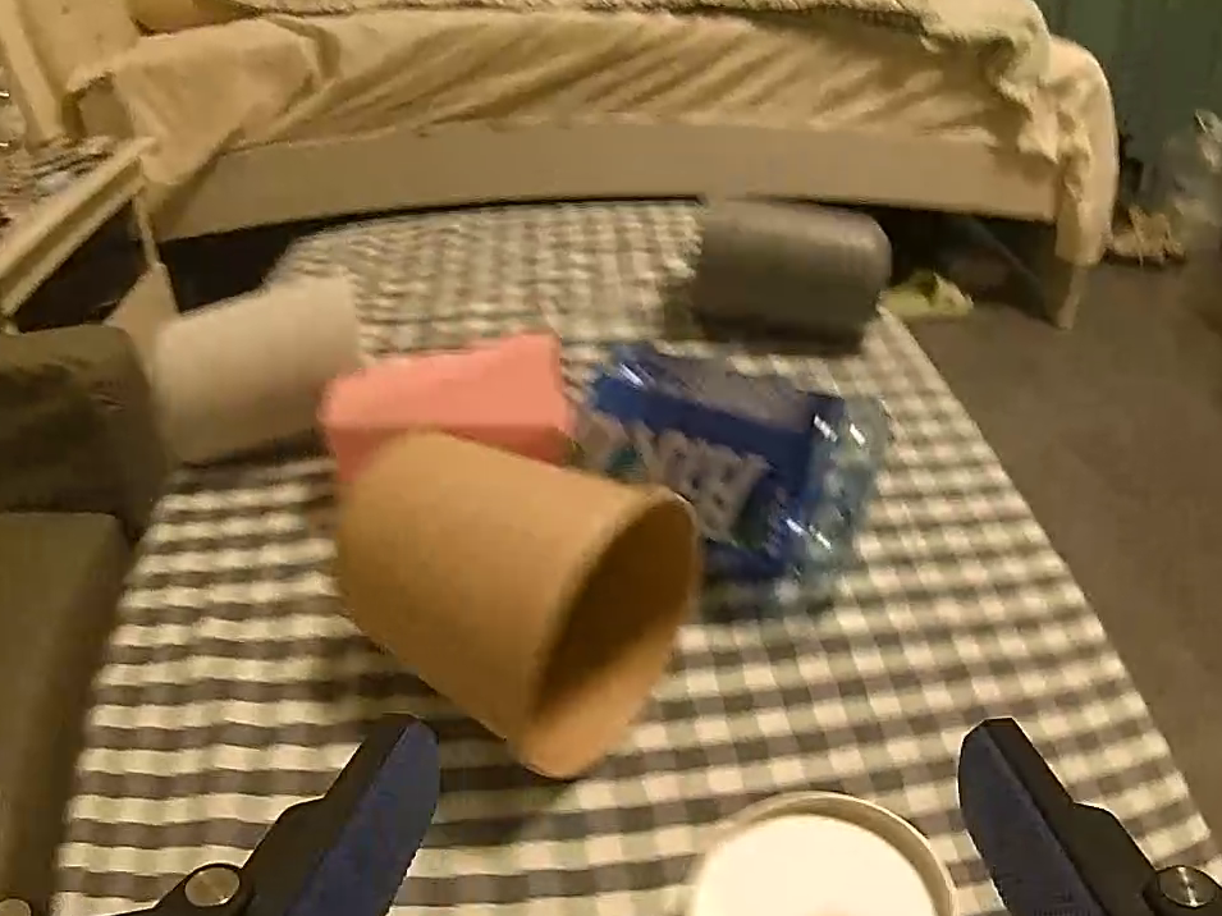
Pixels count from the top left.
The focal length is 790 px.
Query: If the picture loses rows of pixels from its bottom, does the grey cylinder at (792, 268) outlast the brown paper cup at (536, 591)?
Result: yes
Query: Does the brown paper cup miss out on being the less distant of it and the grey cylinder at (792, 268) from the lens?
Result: no
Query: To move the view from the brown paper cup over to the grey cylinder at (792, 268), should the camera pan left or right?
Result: right
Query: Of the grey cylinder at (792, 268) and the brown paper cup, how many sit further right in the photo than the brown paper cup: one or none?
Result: one
